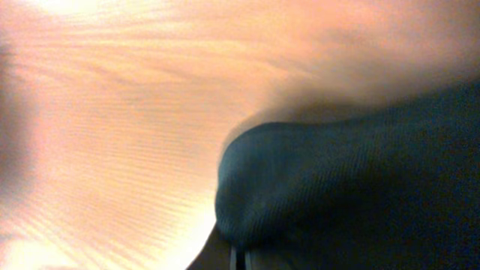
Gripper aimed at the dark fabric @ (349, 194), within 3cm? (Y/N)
N
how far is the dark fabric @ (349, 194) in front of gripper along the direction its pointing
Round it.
0.03m
